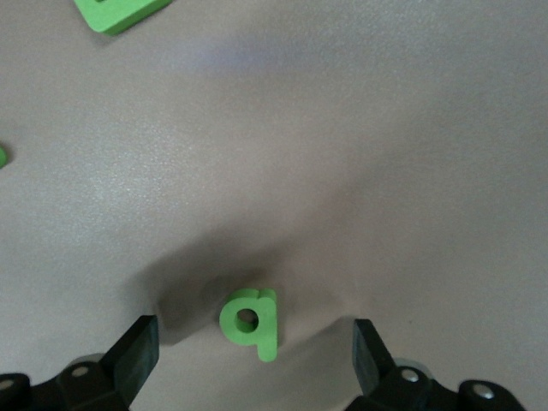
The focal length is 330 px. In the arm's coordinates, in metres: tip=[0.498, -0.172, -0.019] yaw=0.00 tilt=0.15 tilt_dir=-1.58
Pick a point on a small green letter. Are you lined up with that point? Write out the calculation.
Small green letter: pixel (250, 320)
Going straight down, the gripper lands at: (255, 334)
Offset right in the picture: about -0.001 m
Offset up in the picture: about 0.017 m
Picture right, in the arm's axes = (cos(yaw), sin(yaw)) = (cos(0.00), sin(0.00)) = (1.000, 0.000)
Picture up, in the arm's axes = (-sin(yaw), cos(yaw)) = (0.000, 1.000)
Move = offset right * picture right + offset up * picture up = -0.001 * (1.000, 0.000) + 0.017 * (0.000, 1.000) = (-0.001, 0.017) m
New position = tip + move = (0.498, -0.172) + (-0.001, 0.017) = (0.497, -0.155) m
Length of the move = sqrt((-0.001)^2 + 0.017^2) = 0.017 m
Lined up (within 0.02 m)? 0.017 < 0.02, so yes
